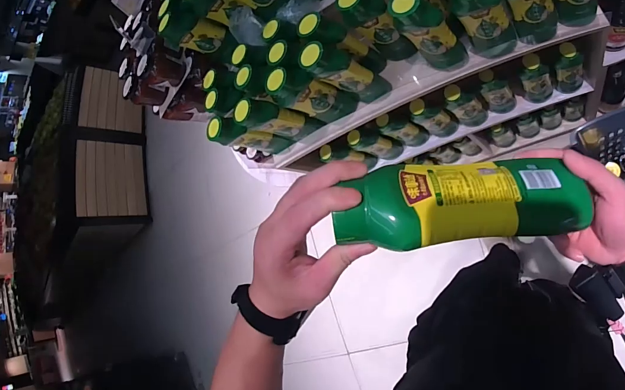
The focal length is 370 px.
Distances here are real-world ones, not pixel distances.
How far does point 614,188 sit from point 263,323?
0.344 metres

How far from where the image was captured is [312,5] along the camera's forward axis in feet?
2.199

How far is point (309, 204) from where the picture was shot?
10.24 inches

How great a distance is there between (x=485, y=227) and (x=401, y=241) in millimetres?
67

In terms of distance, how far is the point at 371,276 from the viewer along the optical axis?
1.569 meters

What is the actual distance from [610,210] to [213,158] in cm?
218.4

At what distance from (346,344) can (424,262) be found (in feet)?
1.926

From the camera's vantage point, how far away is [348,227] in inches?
10.57

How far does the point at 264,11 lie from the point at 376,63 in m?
0.255

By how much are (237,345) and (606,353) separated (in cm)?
40.6

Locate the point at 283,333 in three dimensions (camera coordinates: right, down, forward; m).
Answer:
(-0.033, 0.131, 0.339)

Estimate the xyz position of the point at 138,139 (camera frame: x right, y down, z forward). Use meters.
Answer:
(-1.525, -0.514, 2.867)

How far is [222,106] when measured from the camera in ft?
2.432

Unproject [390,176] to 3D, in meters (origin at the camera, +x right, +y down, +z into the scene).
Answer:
(0.059, -0.014, 0.276)

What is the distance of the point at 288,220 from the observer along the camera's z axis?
26.6cm

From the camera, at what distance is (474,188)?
264mm

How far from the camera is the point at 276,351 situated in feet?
1.113

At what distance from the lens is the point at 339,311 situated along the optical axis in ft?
5.569
